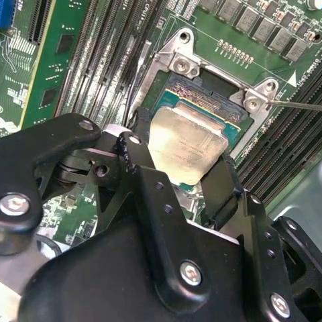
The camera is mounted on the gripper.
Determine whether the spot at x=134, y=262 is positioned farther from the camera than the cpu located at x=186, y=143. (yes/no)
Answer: no
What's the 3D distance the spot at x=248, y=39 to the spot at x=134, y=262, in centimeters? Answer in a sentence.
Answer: distance from the spot at x=248, y=39 to the spot at x=134, y=262 is roughly 12.6 centimeters
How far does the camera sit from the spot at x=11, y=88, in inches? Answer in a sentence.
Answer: The range from the camera to the spot at x=11, y=88 is 6.2 inches.
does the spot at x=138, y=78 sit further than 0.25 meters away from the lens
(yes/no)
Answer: no
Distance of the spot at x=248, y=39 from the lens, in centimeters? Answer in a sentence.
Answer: The distance from the camera to the spot at x=248, y=39 is 13.8 centimeters.
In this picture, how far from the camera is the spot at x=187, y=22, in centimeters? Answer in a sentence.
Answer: The distance between the lens and the spot at x=187, y=22 is 13.4 centimeters.
